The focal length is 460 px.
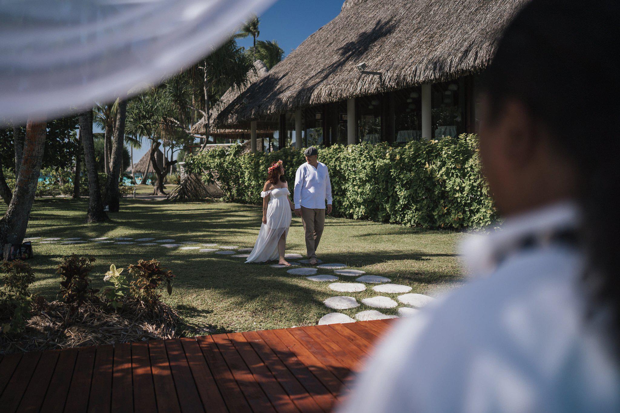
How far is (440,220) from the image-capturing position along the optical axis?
32.6 feet

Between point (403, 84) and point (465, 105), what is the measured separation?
268cm

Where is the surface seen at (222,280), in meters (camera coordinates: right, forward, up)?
(-1.13, 5.95, -0.96)

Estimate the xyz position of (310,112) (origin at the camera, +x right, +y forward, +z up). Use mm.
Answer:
(33, 20047, 4092)

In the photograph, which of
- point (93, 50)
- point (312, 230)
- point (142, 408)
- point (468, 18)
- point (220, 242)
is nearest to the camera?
point (93, 50)

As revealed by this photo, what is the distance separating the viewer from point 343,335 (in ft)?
11.9

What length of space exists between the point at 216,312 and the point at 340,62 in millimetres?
12002

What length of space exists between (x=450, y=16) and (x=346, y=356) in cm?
1120

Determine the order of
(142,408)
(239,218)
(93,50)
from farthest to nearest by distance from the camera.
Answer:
1. (239,218)
2. (142,408)
3. (93,50)

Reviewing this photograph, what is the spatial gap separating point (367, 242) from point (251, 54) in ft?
125

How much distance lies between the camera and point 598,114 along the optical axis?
487mm

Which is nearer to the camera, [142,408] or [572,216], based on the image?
[572,216]

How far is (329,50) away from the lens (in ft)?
55.3

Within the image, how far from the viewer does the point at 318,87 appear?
564 inches

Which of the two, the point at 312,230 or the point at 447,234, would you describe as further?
the point at 447,234

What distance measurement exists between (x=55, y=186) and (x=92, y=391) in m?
26.8

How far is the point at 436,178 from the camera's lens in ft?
31.7

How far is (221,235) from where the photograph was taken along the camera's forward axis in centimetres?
1029

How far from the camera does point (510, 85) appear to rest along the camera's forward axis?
0.54 meters

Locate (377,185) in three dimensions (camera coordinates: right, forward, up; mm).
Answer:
(1700, 11516, 534)

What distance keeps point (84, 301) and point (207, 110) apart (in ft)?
58.7

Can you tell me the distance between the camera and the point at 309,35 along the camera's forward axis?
20.6 metres

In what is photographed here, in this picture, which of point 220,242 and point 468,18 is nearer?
point 220,242
